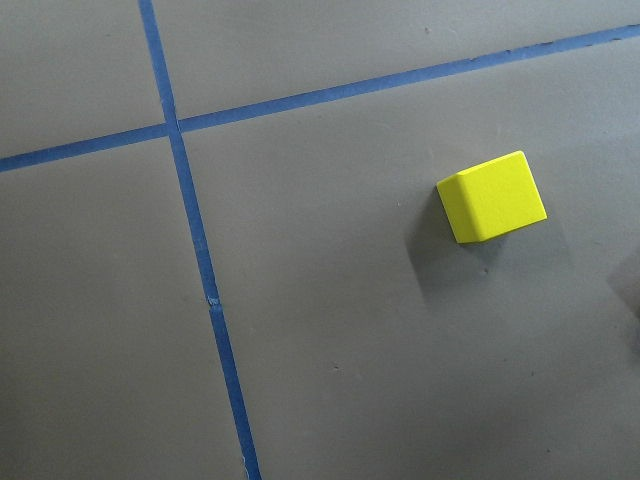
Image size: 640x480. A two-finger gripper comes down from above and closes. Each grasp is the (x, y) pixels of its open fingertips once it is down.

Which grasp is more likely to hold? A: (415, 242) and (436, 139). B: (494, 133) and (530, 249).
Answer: B

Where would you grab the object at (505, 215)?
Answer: [[466, 153], [502, 249]]

